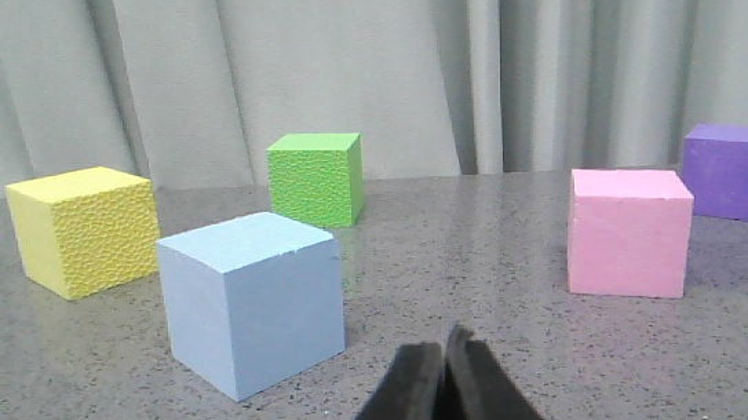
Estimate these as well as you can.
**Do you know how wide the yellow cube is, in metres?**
0.085 m or so.

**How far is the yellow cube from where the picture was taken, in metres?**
Roughly 0.393 m from the viewpoint.

